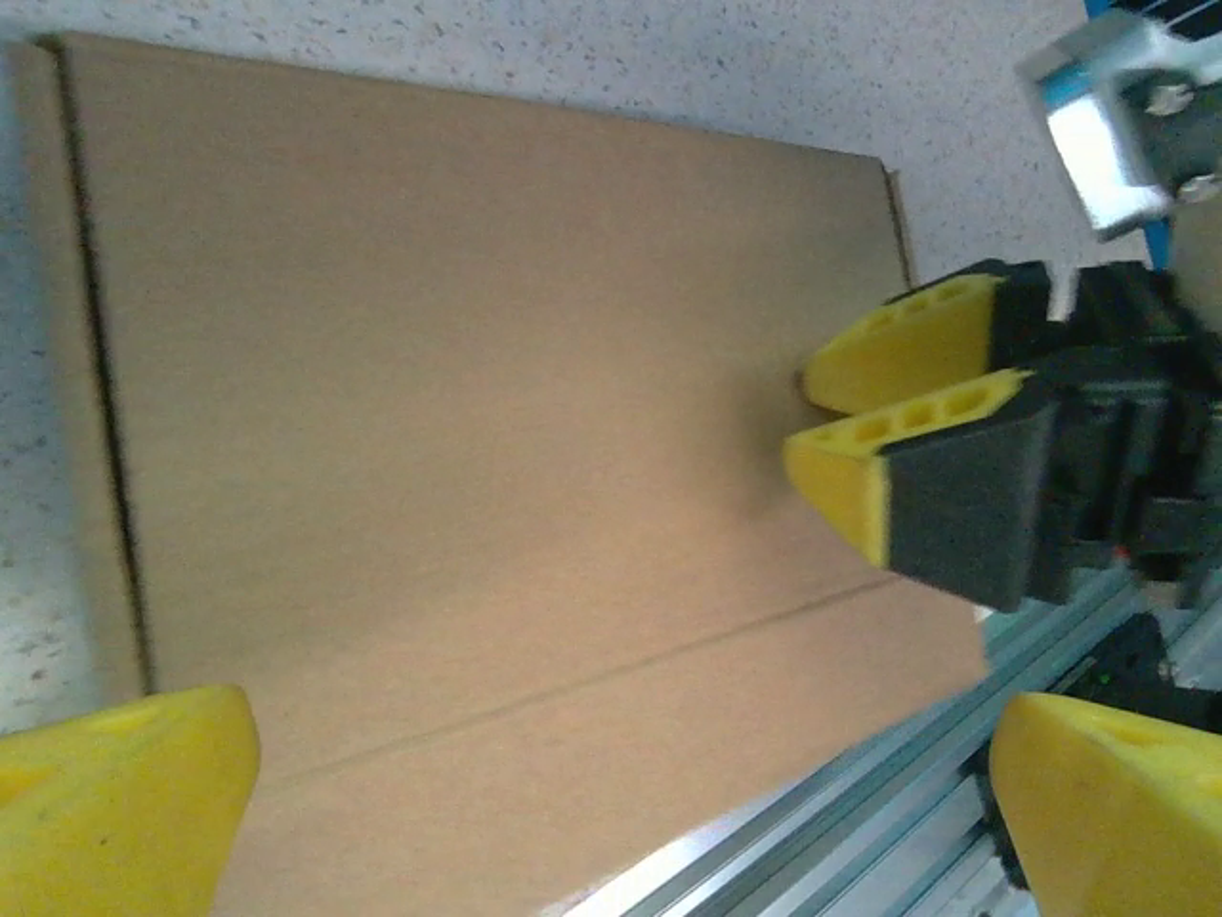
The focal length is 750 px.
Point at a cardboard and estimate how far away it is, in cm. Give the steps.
Position in the image: (443, 402)
Opposite edges: (87, 504), (802, 403)
Size in the image = √((802 - 87)² + (504 - 403)²) = 722 px
Real size ≈ 20.8 cm
Distance from the camera = focal length · real size / size in the image = 750 · 20.8 / 722 = 21.6 cm
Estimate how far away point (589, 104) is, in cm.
28.5
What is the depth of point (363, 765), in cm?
17.8
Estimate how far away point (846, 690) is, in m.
0.24
